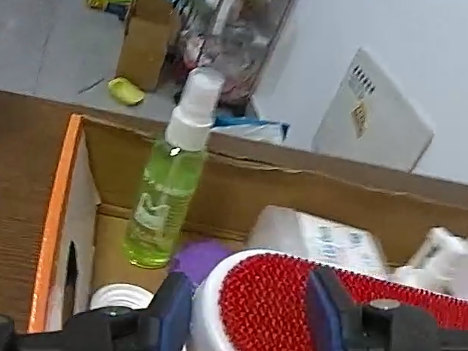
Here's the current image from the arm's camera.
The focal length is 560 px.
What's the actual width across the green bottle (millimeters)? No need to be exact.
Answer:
approximately 30 mm
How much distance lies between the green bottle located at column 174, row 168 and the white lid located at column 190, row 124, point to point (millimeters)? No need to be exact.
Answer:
approximately 28 mm
